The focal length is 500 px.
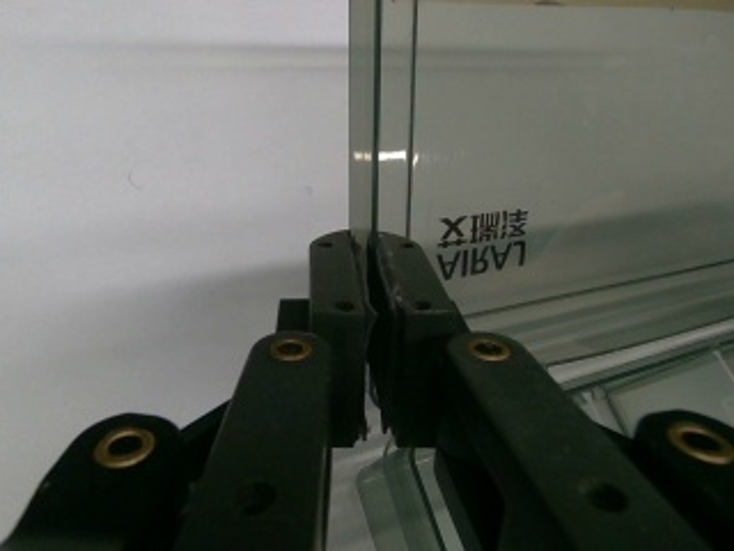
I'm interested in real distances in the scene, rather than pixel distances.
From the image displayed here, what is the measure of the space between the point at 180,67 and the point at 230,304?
101 mm

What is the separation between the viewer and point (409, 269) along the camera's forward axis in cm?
9.7

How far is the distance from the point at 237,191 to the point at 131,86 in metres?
0.058

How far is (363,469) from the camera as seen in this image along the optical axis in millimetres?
133

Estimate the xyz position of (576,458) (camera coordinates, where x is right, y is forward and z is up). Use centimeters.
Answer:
(2.3, 5.7, -2.0)

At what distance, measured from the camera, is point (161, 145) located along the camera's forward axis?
6.48 inches

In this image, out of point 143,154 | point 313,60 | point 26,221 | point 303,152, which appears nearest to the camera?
point 26,221

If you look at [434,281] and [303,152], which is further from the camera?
[303,152]

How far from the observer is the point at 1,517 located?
4.07 inches

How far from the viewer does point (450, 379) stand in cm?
7.6

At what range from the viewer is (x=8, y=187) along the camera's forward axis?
0.458ft

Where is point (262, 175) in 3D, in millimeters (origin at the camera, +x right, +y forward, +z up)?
(-37, 173, 35)

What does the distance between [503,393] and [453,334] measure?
18 millimetres

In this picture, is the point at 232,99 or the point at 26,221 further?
the point at 232,99

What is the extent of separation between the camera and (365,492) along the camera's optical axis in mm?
130

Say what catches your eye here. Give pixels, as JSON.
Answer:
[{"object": "lid", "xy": [590, 148]}]

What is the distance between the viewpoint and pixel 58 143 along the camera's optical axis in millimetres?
152

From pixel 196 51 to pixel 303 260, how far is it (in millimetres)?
101
